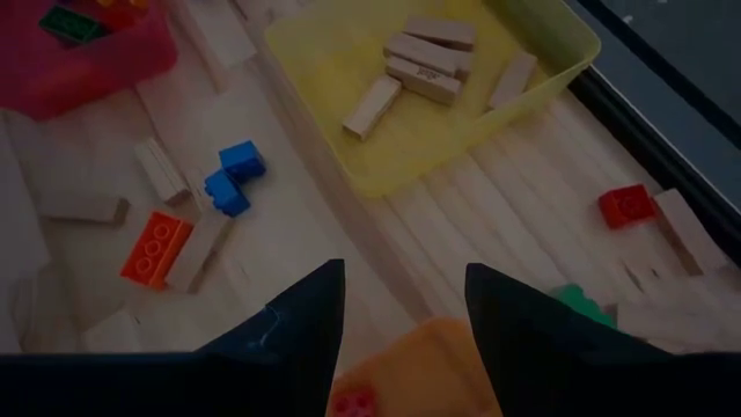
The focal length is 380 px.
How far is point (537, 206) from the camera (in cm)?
35.1
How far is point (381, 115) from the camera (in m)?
0.378
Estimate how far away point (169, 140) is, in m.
0.387
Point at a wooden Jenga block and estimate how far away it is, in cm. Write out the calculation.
Position in the image: (452, 34)
Edges: (405, 24), (473, 38)
Apparent span = √((473 − 405)² + (38 − 24)²) = 69 px
Physical span ≈ 7.4 cm
Distance from the camera = focal length × physical span / apparent span = 380 × 7.4 / 69 = 40.8 cm
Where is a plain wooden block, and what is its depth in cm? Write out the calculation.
Position in the image: (703, 258)
Edges: (670, 243), (700, 224)
Apparent span = √((700 − 670)² + (243 − 224)²) = 36 px
Physical span ≈ 3.0 cm
Distance from the camera = focal length × physical span / apparent span = 380 × 3.0 / 36 = 31.7 cm
